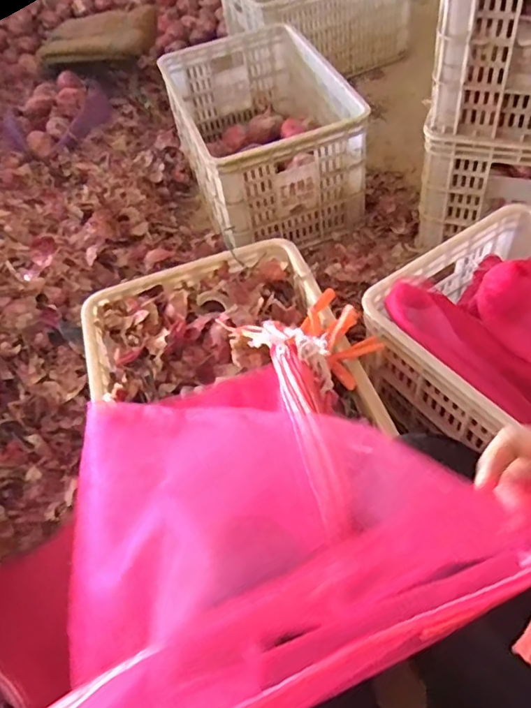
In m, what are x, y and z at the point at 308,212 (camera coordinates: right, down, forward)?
(0.099, -0.327, 1.298)

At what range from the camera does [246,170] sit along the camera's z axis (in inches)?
46.05

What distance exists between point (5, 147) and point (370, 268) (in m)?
1.203

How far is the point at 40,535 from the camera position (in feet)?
2.757

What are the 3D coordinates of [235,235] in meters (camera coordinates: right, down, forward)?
(-0.068, -0.267, 1.264)

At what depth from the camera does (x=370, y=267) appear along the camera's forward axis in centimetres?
124.5

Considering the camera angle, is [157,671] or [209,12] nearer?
[157,671]

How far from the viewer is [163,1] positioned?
2.293 m

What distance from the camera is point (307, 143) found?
1176 mm

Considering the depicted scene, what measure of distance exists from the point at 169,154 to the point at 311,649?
4.768ft

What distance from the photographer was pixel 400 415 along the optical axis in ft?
2.938

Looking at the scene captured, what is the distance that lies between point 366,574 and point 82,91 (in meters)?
1.773

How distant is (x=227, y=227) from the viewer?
1258 mm

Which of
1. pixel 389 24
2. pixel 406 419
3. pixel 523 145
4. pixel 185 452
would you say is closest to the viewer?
pixel 185 452

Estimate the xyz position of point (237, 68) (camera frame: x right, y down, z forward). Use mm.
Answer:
(-75, -780, 1534)

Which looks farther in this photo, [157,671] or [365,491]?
[365,491]

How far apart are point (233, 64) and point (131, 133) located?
363mm

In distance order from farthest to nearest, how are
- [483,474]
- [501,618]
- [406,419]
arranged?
[406,419] → [501,618] → [483,474]

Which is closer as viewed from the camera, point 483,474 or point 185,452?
point 483,474

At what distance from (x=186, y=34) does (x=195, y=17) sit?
98mm

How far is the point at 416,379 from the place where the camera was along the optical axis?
0.801m

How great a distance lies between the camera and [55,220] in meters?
1.379

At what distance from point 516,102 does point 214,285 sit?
61.7 cm
